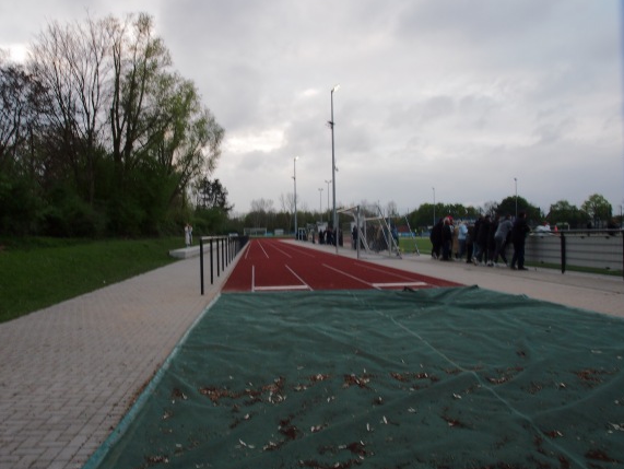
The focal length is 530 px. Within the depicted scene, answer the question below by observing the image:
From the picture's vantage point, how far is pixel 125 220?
35.8 meters

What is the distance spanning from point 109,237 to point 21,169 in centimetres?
932

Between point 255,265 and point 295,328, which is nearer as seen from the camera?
point 295,328

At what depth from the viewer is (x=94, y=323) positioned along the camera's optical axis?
8.50 metres

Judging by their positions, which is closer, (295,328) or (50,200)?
(295,328)

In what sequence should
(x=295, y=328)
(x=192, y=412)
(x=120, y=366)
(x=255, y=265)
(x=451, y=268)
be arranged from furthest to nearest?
1. (x=255, y=265)
2. (x=451, y=268)
3. (x=295, y=328)
4. (x=120, y=366)
5. (x=192, y=412)

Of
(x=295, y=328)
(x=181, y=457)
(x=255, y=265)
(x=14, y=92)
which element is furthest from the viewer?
(x=14, y=92)

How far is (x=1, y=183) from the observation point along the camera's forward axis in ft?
63.9

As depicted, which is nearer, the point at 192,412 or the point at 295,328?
the point at 192,412

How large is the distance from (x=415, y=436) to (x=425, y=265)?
17.0 m

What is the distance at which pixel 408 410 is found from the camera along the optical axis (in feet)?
13.4

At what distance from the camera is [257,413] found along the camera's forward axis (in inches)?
163

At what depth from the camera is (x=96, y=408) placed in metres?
4.38

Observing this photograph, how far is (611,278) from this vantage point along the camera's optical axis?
1369 centimetres

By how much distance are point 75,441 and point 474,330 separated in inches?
199

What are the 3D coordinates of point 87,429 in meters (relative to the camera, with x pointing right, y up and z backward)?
(-1.67, -1.45, -3.91)

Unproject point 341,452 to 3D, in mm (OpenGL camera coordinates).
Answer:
(190, -1397, -3382)

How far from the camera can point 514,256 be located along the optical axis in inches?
666

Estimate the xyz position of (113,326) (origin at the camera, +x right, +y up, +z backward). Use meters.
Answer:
(-3.10, -1.43, -8.20)

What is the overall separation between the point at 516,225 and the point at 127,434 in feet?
49.1

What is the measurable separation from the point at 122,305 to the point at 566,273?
11942 mm

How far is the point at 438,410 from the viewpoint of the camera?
13.3 ft

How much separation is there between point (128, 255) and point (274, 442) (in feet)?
73.8
